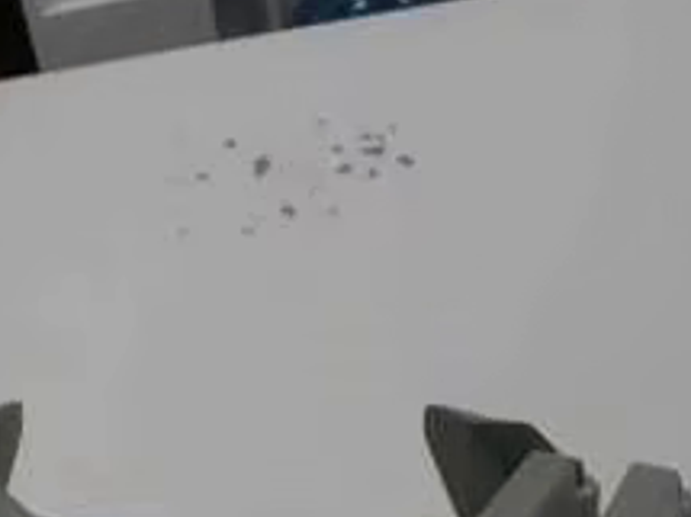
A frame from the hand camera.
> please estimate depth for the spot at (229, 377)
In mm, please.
408 millimeters.
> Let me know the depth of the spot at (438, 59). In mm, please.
591 millimeters.
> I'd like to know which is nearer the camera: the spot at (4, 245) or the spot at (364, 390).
The spot at (364, 390).
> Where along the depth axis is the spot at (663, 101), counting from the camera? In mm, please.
532 millimeters.
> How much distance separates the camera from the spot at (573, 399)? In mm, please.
384 millimeters.
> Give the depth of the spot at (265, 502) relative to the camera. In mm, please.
359 millimeters.
